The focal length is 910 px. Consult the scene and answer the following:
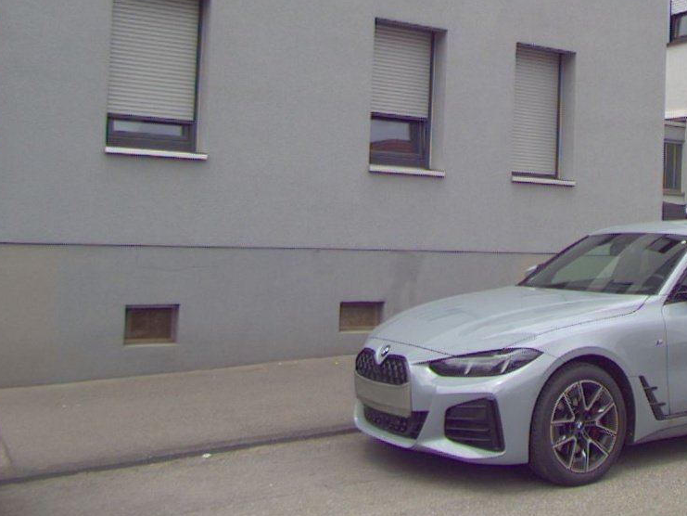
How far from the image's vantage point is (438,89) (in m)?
9.57

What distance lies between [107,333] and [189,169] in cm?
155

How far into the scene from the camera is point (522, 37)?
10.1m

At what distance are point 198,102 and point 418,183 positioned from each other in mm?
2402

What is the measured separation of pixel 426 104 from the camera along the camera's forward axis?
385 inches

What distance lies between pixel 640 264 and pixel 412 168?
3.01m

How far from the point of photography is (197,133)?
8573 millimetres

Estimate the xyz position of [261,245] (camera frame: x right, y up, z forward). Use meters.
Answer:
(-0.76, 0.12, 8.86)

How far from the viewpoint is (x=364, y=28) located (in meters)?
9.13

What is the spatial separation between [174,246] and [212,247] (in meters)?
0.36

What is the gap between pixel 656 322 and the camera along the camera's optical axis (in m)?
5.39

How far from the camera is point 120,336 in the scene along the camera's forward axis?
838 centimetres

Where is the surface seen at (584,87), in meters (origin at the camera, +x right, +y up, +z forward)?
(2.84, 1.92, 10.40)

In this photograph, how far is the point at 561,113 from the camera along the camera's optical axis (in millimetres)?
10394

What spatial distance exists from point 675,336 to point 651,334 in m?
0.15

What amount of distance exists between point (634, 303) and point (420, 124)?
479 cm

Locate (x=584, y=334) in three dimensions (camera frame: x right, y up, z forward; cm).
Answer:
(140, -43, 522)

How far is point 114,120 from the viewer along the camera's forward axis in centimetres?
860
